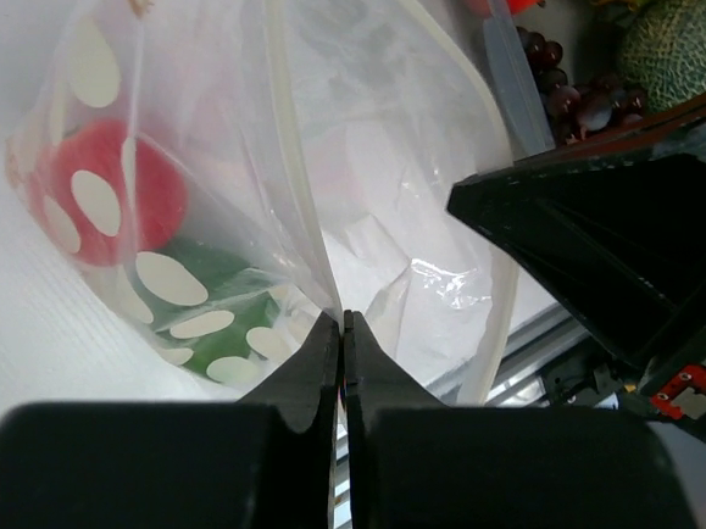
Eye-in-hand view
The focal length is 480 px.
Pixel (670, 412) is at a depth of 4.9 inches.
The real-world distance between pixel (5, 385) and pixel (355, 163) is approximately 11.1 inches.
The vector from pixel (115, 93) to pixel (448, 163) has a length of 9.2 inches.
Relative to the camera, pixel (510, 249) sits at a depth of 6.3 inches.
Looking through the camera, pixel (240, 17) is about 12.2 inches away.
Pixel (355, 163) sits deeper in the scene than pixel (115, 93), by 2.5 inches.
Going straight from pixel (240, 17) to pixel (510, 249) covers 9.9 inches.
